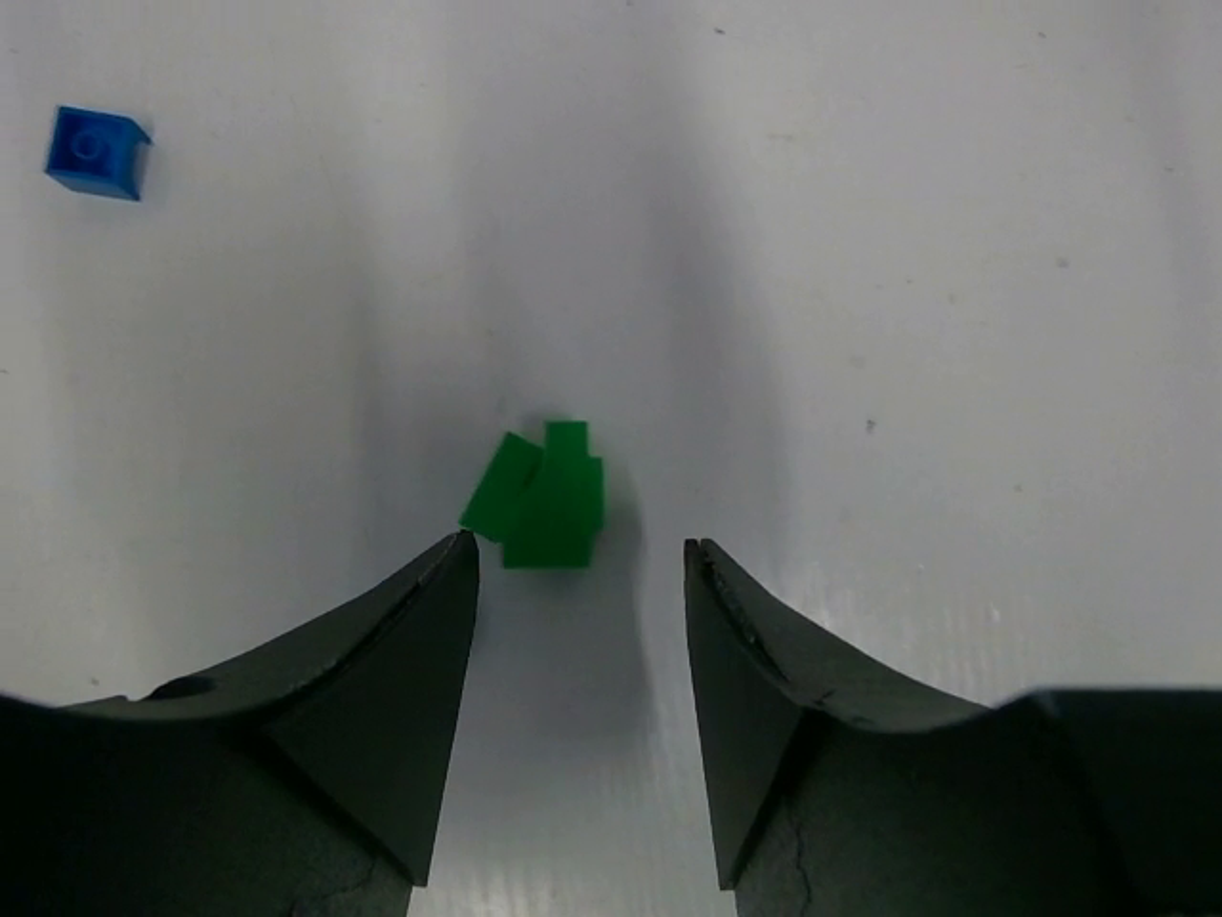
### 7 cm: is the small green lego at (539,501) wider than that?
Nope.

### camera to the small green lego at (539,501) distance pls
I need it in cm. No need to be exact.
16

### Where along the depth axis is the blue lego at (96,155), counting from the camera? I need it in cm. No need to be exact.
16

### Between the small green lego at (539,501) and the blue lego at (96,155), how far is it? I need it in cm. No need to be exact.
12

